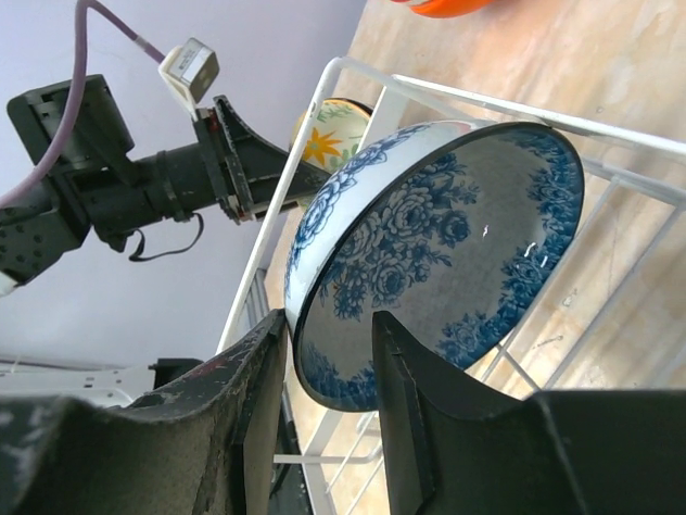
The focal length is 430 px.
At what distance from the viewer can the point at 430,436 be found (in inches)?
2.66

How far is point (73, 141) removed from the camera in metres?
0.32

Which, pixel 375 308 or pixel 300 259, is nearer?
pixel 300 259

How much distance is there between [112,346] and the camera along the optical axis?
2.625 ft

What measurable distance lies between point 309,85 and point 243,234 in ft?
0.92

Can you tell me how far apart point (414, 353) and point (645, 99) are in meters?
0.18

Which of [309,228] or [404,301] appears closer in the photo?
[309,228]

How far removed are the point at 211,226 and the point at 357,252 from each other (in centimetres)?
61.6

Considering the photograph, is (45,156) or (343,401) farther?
(45,156)

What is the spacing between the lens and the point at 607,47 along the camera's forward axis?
0.729 ft

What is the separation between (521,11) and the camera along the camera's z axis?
0.945 ft

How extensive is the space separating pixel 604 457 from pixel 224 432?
5.5 cm

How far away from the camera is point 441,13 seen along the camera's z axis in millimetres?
290

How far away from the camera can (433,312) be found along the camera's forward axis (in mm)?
195

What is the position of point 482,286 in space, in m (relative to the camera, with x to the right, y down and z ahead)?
(0.064, 0.013, 0.194)

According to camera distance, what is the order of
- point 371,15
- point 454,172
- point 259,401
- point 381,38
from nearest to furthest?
1. point 259,401
2. point 454,172
3. point 381,38
4. point 371,15

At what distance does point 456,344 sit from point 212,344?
29.70 inches

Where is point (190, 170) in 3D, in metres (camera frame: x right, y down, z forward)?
(-0.126, -0.072, 0.351)

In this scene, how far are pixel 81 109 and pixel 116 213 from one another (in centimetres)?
8.4

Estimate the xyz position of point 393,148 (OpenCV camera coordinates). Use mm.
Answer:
(15, -32, 125)

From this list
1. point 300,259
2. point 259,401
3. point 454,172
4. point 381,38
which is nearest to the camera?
point 259,401

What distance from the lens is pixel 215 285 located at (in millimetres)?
801

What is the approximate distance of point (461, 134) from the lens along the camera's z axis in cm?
12.1
